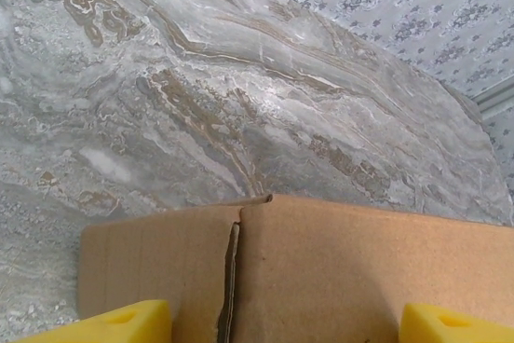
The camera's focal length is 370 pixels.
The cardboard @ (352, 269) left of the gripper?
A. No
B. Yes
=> A
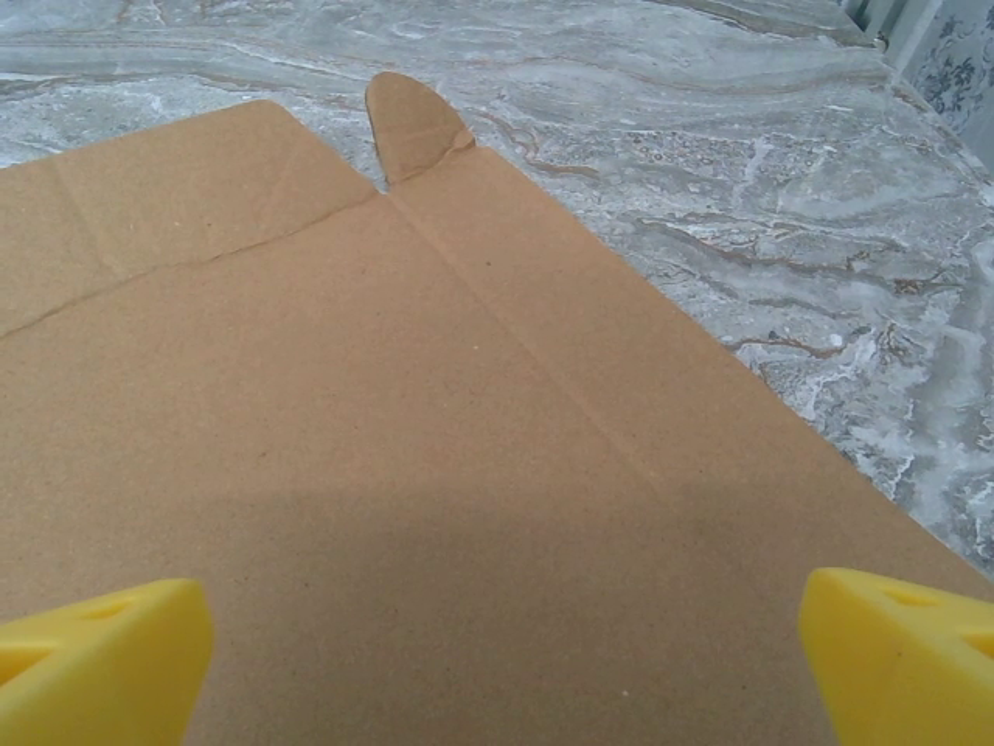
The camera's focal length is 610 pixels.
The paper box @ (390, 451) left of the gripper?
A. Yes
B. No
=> A
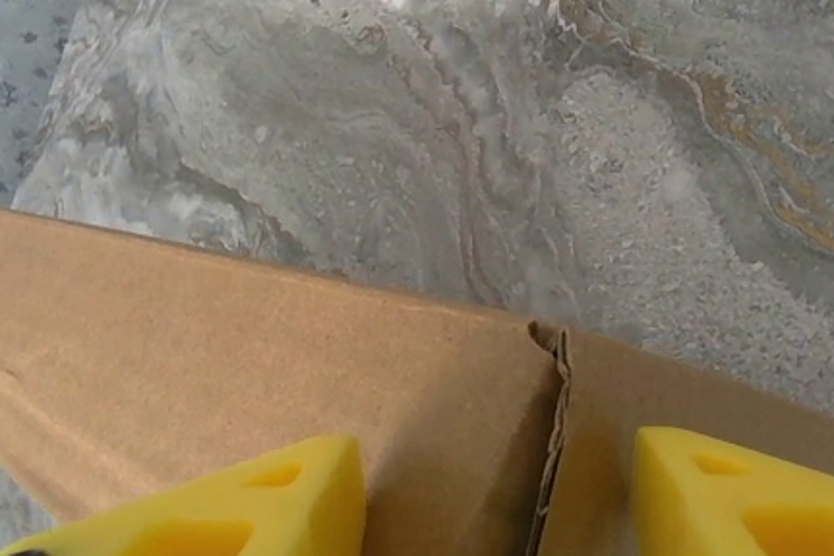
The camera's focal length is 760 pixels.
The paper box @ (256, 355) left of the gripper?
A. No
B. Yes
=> B
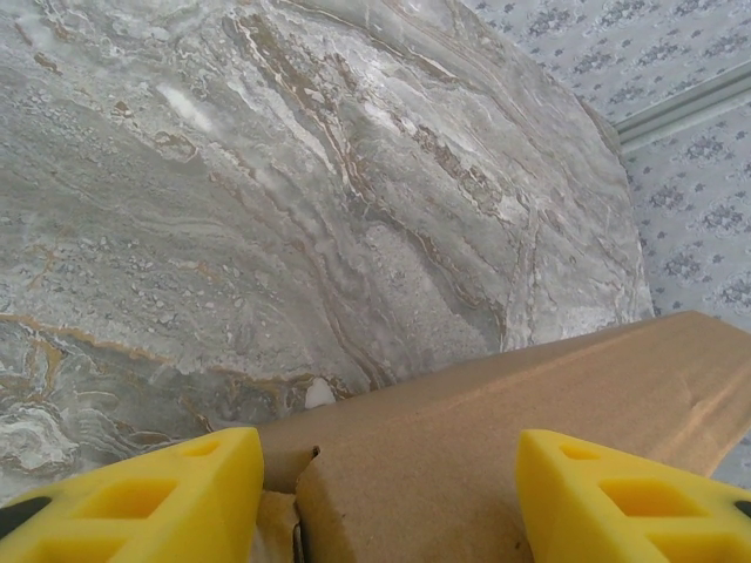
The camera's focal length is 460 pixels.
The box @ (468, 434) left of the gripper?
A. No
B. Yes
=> A
